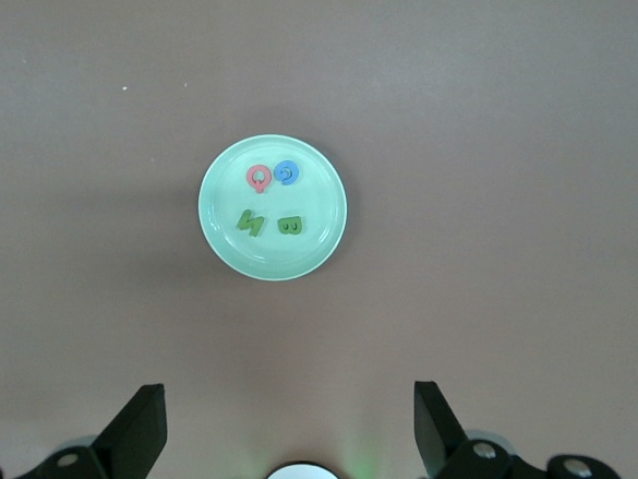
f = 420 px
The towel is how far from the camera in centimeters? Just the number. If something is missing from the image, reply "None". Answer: None
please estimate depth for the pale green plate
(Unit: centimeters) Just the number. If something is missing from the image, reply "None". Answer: 58
